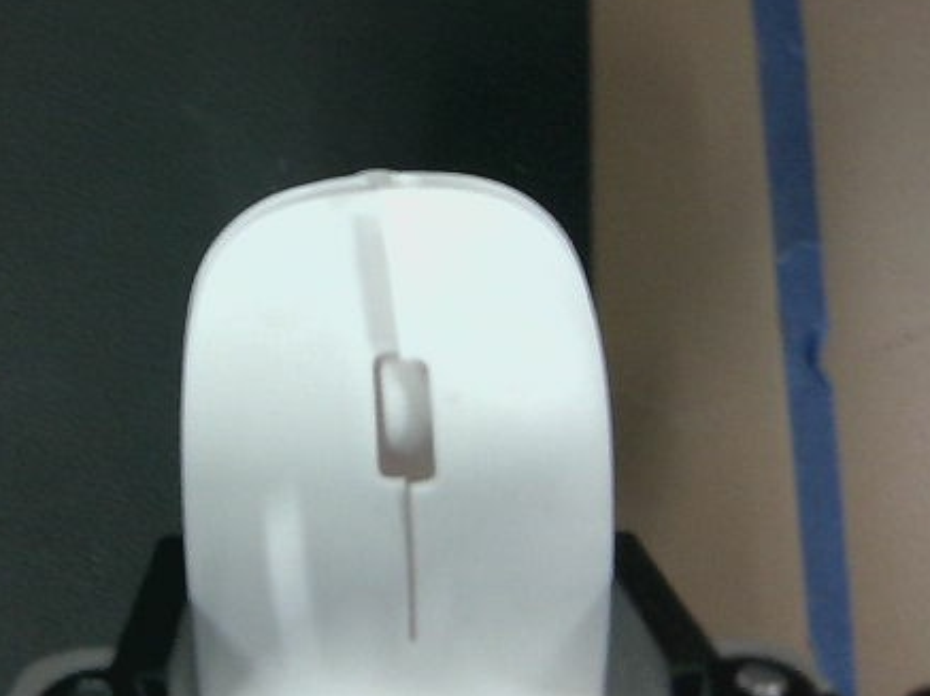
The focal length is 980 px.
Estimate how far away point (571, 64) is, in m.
0.200
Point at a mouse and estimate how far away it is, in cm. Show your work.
Position in the image: (394, 407)
Endpoints: (181, 454), (609, 454)
Size in pixels = 609 − 181 = 428 px
Real size ≈ 5.6 cm
Distance from the camera = focal length × real size / size in pixels = 980 × 5.6 / 428 = 12.8 cm
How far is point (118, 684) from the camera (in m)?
0.111
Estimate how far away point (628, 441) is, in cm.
20.9
